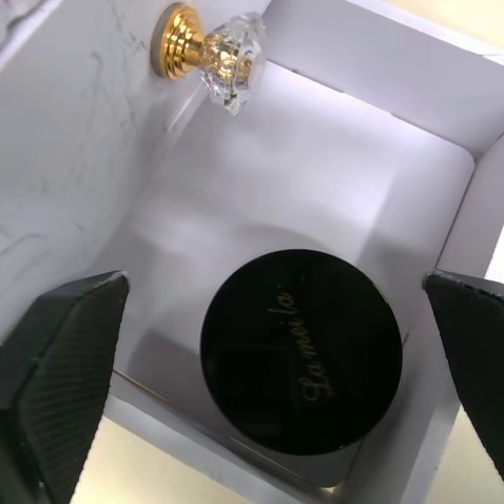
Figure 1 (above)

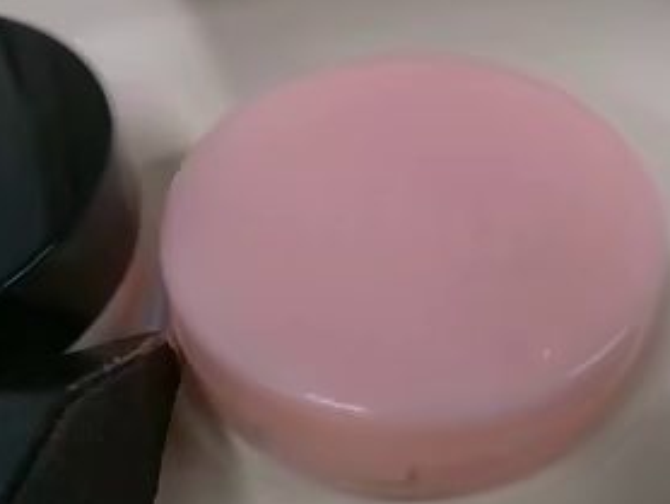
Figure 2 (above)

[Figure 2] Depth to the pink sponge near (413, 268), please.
Roughly 92 mm.
